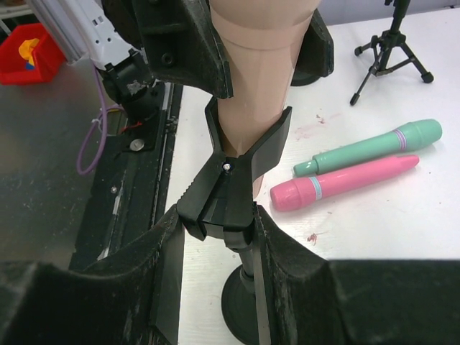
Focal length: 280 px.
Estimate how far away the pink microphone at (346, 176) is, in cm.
44.3
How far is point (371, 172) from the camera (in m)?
0.42
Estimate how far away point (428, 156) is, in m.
0.45
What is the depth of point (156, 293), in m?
0.08
